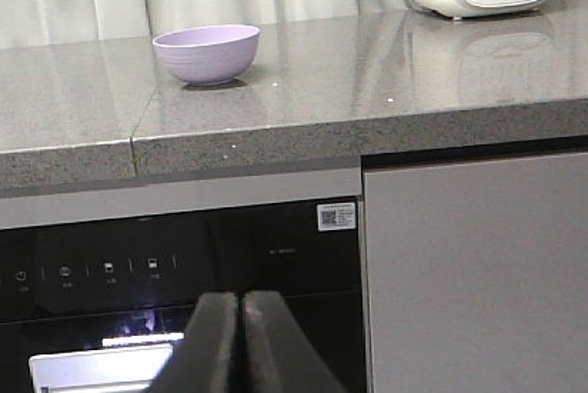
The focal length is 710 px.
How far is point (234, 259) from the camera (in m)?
0.759
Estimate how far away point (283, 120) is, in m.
0.706
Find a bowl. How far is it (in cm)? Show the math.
Location: (209, 55)
Endpoints: (158, 59), (255, 51)
Span in pixels = √((255 − 158)² + (59 − 51)²) = 97 px
Real span ≈ 11.6 cm
Distance from the camera = focal length × real span ÷ span in pixels = 710 × 11.6 ÷ 97 = 84.9 cm
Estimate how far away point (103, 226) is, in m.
0.745
